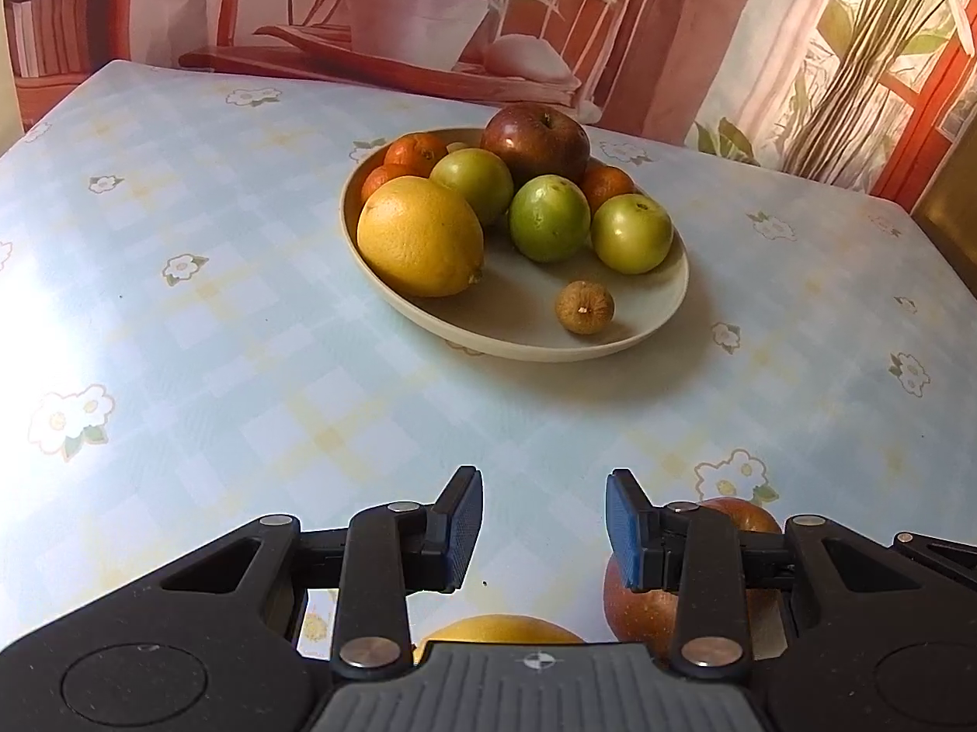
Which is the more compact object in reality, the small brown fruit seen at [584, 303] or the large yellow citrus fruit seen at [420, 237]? The small brown fruit.
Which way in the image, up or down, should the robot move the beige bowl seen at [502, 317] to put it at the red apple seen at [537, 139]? Up.
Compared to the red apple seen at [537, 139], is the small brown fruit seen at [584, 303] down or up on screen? Down.
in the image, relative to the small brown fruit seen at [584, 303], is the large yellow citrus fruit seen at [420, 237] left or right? Left.
